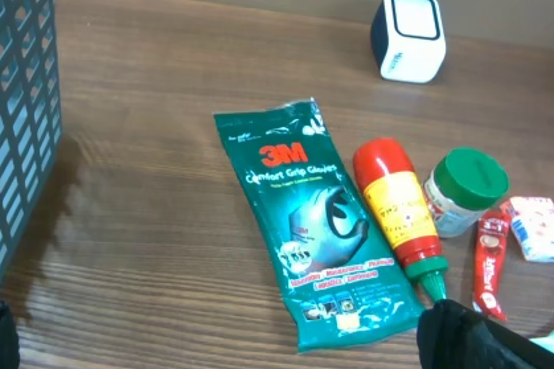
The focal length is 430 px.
**Given the gripper's current pointing direction, how far ahead of the fingertips is the pack at pixel (345, 287), in inches? Answer in a sentence.**
The forward offset of the pack at pixel (345, 287) from the gripper's fingertips along the approach axis is 9 inches.

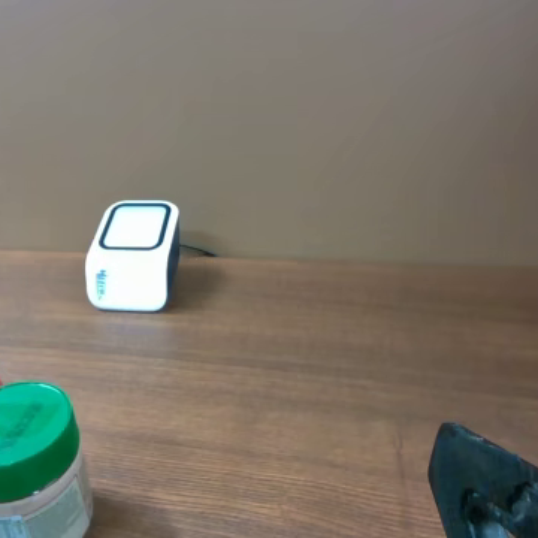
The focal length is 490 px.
**Given the gripper's current pointing direction, how far ahead of the fingertips is the green lid at pixel (17, 423), in inches? Answer in a sentence.**
The forward offset of the green lid at pixel (17, 423) from the gripper's fingertips along the approach axis is 4 inches.

